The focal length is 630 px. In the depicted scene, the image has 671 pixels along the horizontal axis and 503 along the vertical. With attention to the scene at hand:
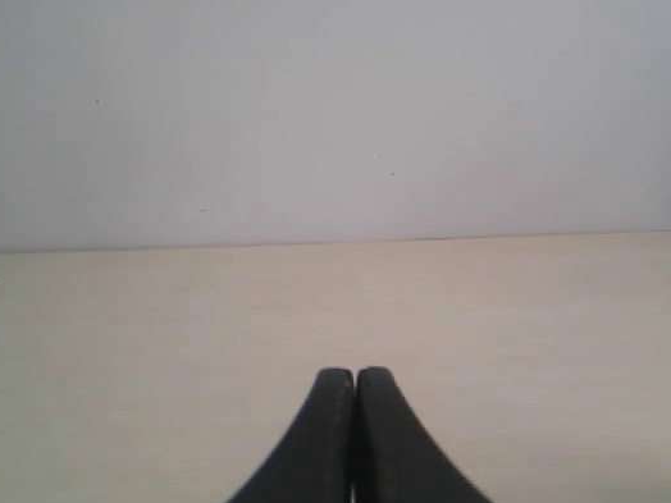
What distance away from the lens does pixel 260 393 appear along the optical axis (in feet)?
1.559

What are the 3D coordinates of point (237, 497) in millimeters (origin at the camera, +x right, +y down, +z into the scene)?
(-12, 29, 76)

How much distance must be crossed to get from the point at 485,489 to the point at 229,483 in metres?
0.157

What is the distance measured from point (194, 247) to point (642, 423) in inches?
19.06

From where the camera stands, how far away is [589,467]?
1.322ft

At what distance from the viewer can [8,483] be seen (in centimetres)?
40.0

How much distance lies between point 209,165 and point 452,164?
265mm

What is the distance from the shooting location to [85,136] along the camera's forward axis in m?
0.662

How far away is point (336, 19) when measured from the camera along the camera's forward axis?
615 millimetres

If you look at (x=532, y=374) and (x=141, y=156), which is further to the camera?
(x=141, y=156)

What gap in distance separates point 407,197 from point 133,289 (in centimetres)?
30.7

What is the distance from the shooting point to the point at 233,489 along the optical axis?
0.391m

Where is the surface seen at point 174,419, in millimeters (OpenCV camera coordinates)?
(-112, 117, 450)

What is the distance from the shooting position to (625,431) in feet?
1.415

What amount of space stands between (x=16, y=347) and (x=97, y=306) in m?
0.081

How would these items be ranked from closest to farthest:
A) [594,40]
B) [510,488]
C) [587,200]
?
[510,488], [594,40], [587,200]

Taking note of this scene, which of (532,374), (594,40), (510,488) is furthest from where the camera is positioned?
(594,40)

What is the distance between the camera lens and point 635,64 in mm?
645

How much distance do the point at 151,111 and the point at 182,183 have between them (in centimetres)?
8.2

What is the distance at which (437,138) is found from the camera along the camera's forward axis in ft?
2.219

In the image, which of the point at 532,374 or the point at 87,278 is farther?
the point at 87,278

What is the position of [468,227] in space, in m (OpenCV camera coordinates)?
(0.154, -0.028, 0.729)

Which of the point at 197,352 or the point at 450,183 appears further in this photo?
the point at 450,183
